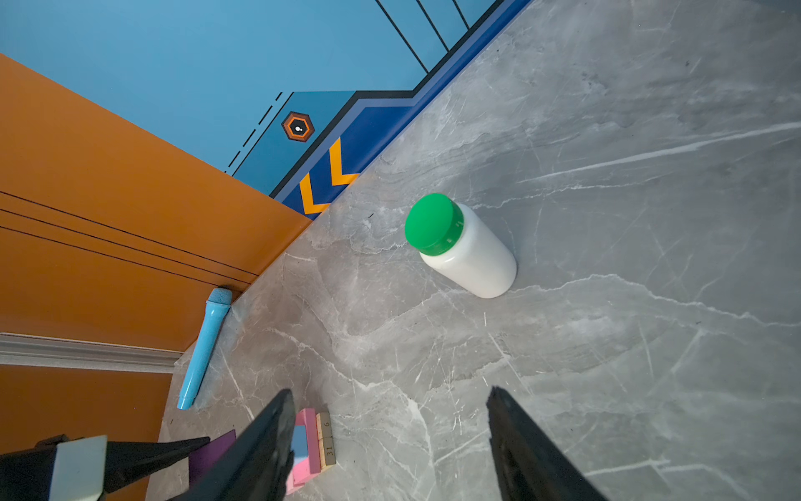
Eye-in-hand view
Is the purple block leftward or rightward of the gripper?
left

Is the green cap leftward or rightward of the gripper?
right

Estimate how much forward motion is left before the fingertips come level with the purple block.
8.0 centimetres

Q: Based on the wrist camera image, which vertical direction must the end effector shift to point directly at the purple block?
down

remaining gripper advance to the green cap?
11.2 centimetres

